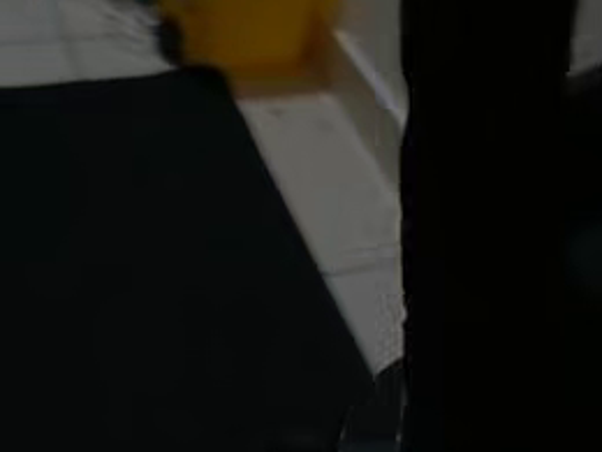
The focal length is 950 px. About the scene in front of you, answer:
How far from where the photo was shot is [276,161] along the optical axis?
1174 millimetres

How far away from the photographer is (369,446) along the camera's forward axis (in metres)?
0.083

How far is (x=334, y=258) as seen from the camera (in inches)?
41.84

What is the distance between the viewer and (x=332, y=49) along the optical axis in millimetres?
1271

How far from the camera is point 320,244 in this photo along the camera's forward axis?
1.076 m

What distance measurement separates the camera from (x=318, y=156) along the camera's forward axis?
119.3 centimetres

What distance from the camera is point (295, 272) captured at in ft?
3.404
